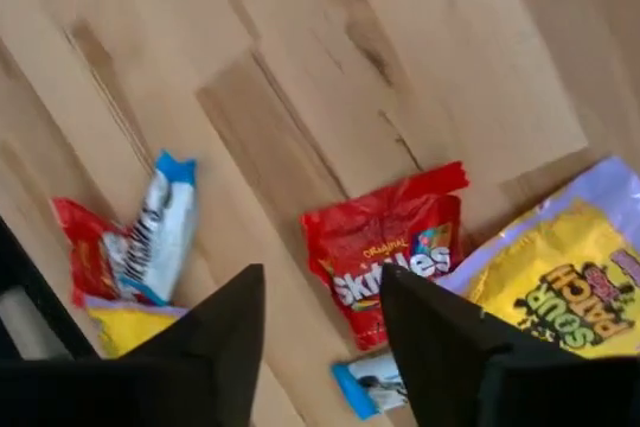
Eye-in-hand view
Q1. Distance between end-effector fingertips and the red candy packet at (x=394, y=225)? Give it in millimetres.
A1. 70 millimeters

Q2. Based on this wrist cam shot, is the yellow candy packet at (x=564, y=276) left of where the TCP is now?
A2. no

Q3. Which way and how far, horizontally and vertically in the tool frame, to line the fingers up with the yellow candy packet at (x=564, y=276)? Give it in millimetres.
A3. right by 97 millimeters, then down by 20 millimeters

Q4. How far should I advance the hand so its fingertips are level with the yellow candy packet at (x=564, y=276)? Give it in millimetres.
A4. 37 millimeters

